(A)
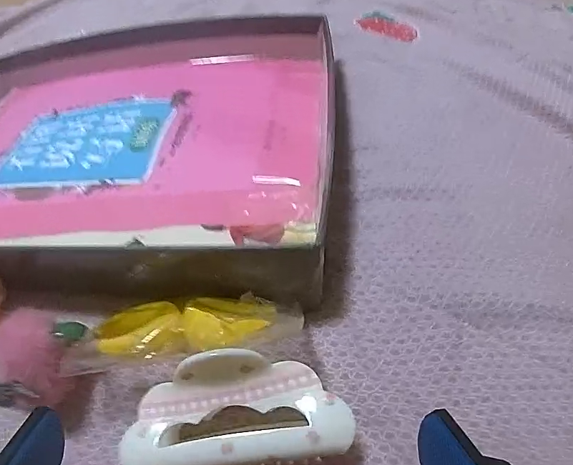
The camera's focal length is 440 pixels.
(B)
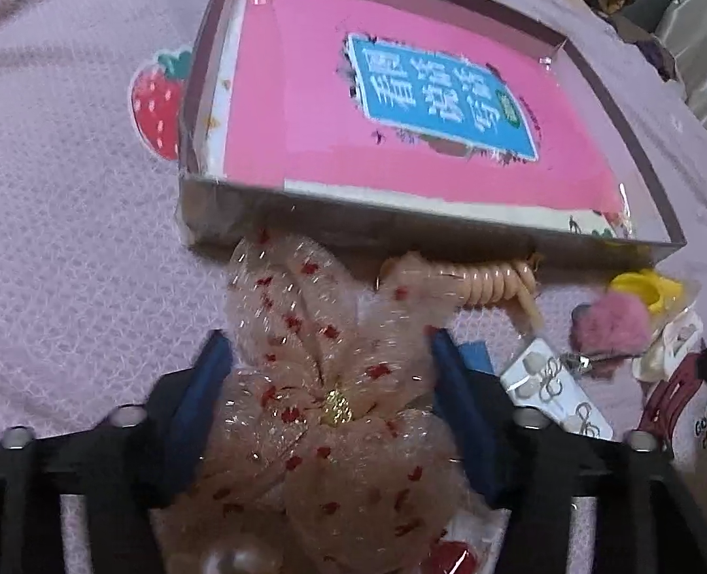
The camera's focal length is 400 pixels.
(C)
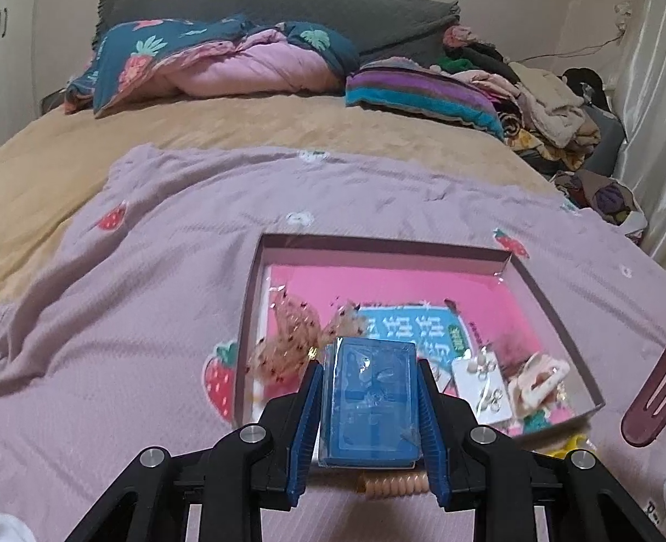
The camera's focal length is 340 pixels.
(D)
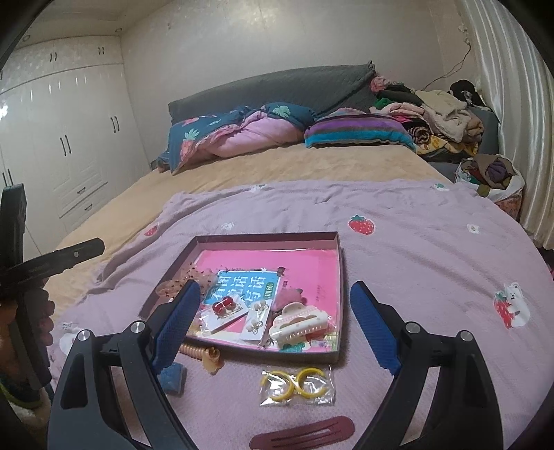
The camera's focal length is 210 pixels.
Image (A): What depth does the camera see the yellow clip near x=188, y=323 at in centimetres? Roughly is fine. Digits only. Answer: 15
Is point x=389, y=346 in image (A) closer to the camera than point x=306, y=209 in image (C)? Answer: yep
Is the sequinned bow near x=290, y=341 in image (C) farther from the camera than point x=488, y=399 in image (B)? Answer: yep
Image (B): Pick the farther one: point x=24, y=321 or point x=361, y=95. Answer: point x=361, y=95
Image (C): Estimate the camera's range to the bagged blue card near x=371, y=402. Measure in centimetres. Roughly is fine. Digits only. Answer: 10
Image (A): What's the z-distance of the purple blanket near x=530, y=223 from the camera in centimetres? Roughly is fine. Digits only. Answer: 20
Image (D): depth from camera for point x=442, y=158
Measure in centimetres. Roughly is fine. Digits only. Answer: 114
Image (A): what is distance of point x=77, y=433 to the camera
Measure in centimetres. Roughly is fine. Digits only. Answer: 14
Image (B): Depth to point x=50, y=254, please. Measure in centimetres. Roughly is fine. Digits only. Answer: 11
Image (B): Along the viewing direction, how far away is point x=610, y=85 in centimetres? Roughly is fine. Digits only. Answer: 35
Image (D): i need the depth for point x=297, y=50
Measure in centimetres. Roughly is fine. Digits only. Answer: 154
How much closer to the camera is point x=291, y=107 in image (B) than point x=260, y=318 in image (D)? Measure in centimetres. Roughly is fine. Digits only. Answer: 9
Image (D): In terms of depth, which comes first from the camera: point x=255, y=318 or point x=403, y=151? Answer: point x=255, y=318
